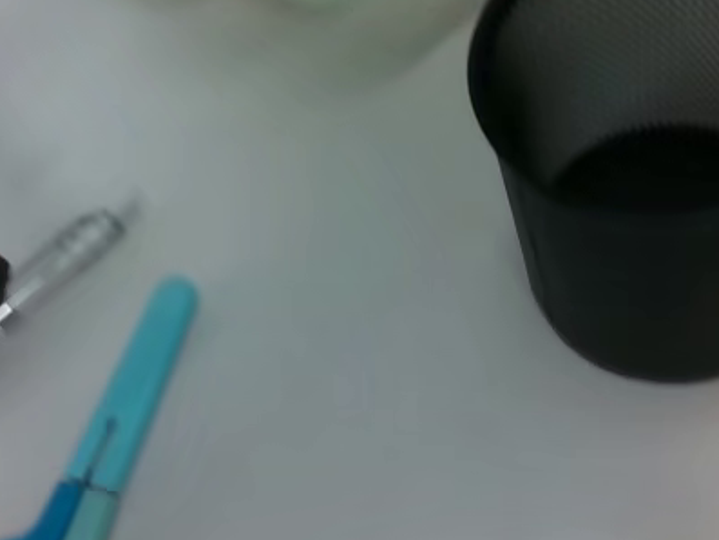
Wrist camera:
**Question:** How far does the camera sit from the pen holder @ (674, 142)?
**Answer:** Around 0.323m

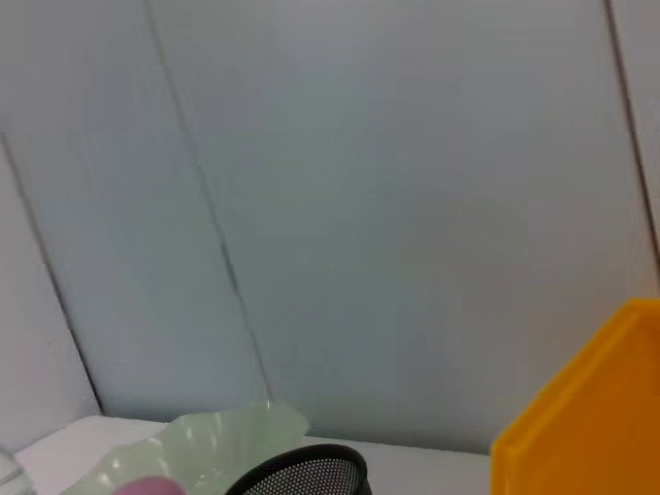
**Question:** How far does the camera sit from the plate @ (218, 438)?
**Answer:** Around 0.610m

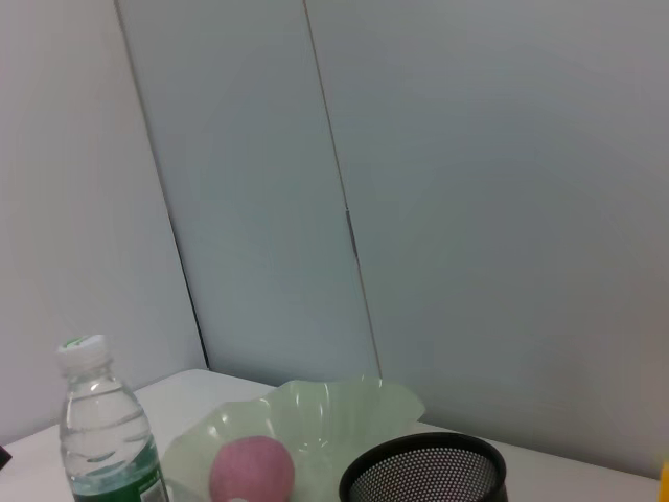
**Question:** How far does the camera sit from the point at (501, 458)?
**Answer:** Around 0.314m

